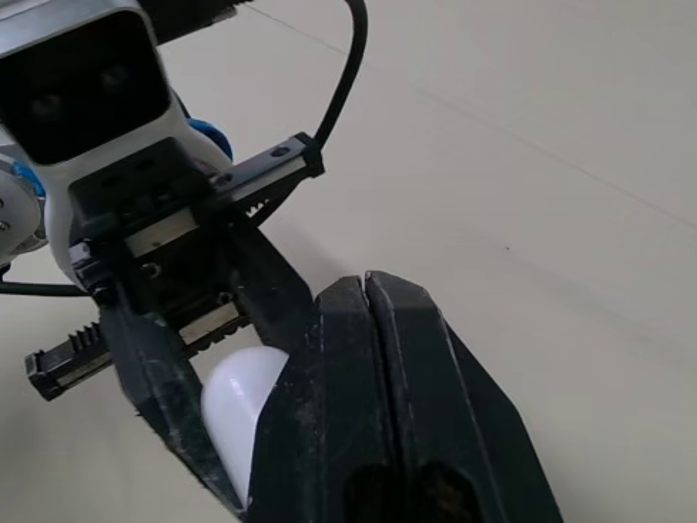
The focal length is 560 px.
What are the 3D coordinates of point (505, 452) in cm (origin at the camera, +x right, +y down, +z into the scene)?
(1.7, 2.1, 6.2)

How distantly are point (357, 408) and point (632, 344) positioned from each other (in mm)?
254

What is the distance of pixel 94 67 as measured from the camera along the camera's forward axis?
0.13m

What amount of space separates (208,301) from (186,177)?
4.2 centimetres

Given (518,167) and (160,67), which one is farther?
(518,167)

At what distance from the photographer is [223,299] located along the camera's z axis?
182mm

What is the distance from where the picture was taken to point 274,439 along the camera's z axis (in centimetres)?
6.1

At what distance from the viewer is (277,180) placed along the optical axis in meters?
0.18

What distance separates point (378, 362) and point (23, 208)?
233 mm

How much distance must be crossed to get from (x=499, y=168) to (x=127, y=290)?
29.2 cm

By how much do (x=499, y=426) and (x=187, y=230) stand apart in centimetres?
12.8

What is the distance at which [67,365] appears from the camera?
0.18 m

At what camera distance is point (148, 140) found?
0.16 meters

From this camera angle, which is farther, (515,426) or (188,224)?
(188,224)

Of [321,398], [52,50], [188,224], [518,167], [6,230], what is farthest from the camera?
[518,167]

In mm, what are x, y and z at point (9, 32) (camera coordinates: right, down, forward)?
(-75, -51, 116)

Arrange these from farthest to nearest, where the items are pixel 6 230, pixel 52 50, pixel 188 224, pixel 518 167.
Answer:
pixel 518 167 → pixel 6 230 → pixel 188 224 → pixel 52 50

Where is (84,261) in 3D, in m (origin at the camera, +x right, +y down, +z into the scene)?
(-0.079, 0.000, 0.162)

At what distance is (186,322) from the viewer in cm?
17.9

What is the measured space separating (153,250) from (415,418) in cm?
12.6

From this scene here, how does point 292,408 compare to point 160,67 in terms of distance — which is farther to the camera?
point 160,67

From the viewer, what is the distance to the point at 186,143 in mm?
172

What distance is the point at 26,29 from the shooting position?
117 mm
